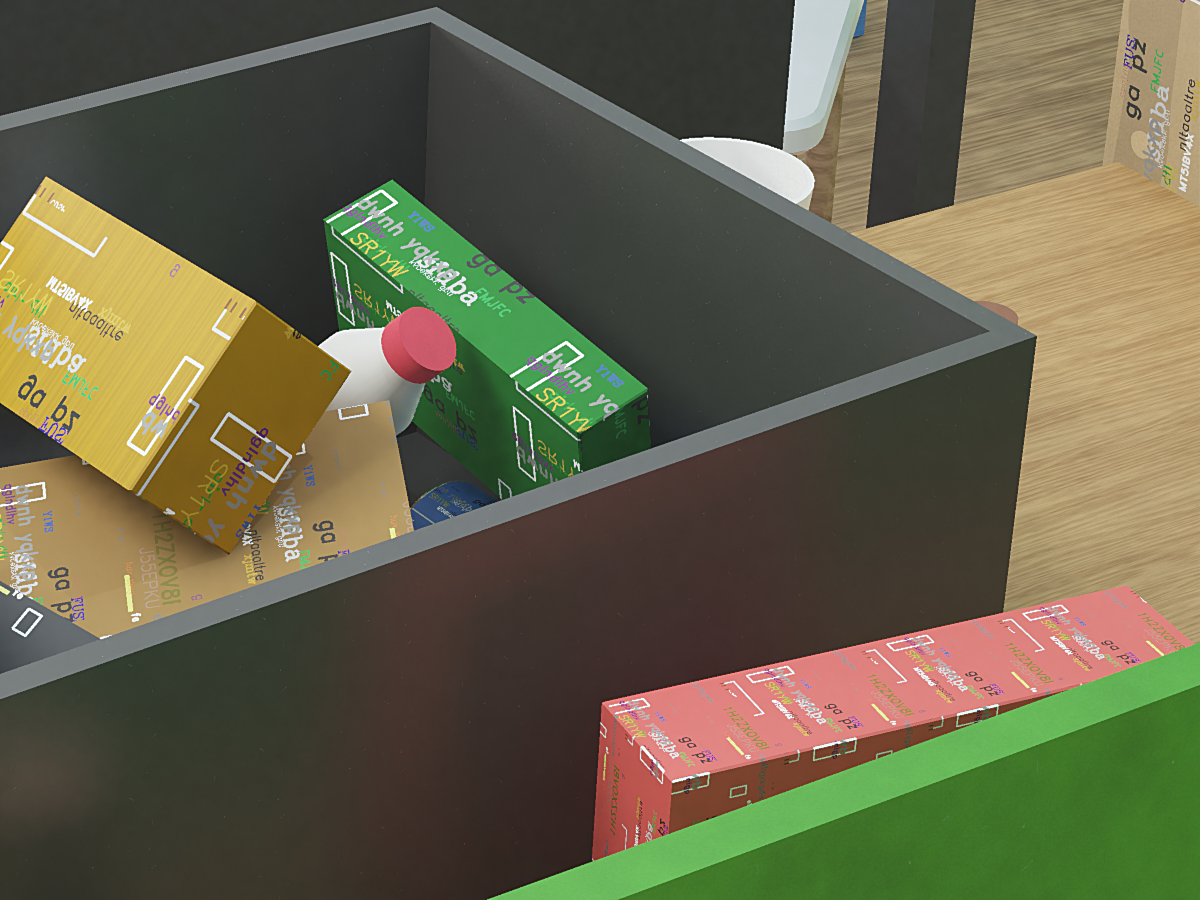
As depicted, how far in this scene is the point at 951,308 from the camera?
5.030 feet

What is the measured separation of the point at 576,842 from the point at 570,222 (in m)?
0.363

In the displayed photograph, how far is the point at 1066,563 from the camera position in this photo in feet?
5.897

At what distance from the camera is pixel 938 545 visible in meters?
1.531

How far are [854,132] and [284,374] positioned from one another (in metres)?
2.485

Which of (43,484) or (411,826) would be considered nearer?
(411,826)

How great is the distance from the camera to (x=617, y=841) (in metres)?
1.382

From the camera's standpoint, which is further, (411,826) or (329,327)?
(329,327)

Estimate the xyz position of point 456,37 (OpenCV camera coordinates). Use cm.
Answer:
(-6.6, -19.0, 175.3)

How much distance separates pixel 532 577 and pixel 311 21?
0.920 m

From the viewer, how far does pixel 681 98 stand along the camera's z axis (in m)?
2.440

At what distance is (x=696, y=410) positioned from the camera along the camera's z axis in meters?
1.685

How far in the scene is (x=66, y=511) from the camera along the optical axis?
155.4cm

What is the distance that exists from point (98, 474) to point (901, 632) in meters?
0.336

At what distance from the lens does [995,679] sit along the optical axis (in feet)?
4.591

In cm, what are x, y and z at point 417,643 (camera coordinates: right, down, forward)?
(-6.5, 6.9, 136.0)

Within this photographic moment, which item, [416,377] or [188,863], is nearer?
[188,863]
